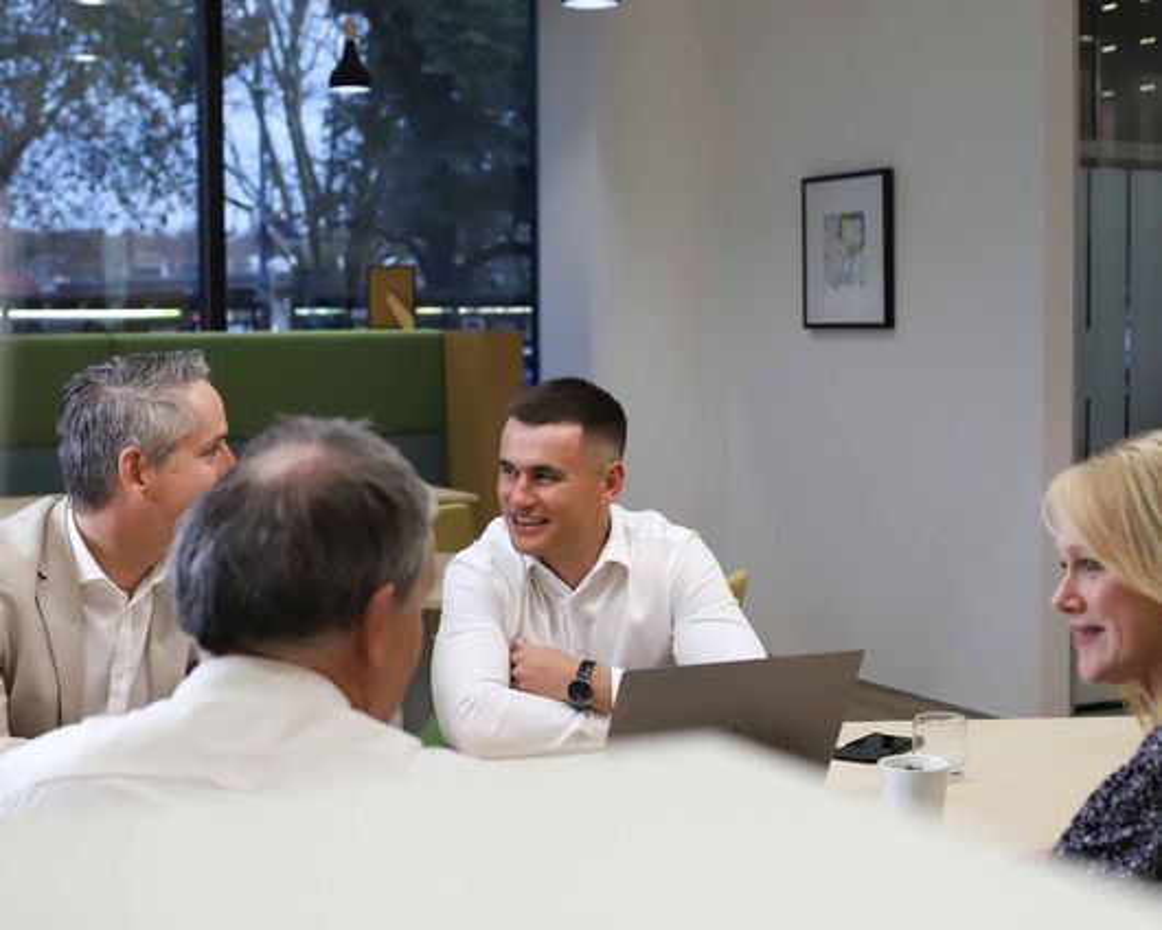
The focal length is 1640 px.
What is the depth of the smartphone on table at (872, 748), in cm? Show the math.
Endpoints: (840, 761), (908, 736)
Actual size ≈ 12.1 cm
Apparent size = √((908 − 840)² + (761 − 736)²) = 72 px
Depth = focal length × actual size ÷ apparent size = 1640 × 12.1 ÷ 72 = 275.6 cm
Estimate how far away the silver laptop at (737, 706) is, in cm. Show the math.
Endpoints: (620, 681), (847, 710)
Actual size ≈ 30.9 cm
Apparent size = √((847 − 620)² + (710 − 681)²) = 229 px
Depth = focal length × actual size ÷ apparent size = 1640 × 30.9 ÷ 229 = 221.3 cm
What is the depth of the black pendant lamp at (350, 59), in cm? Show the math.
Endpoints: (350, 17), (350, 94)
Actual size ≈ 34.3 cm
Apparent size = 94 − 17 = 77 px
Depth = focal length × actual size ÷ apparent size = 1640 × 34.3 ÷ 77 = 730.5 cm
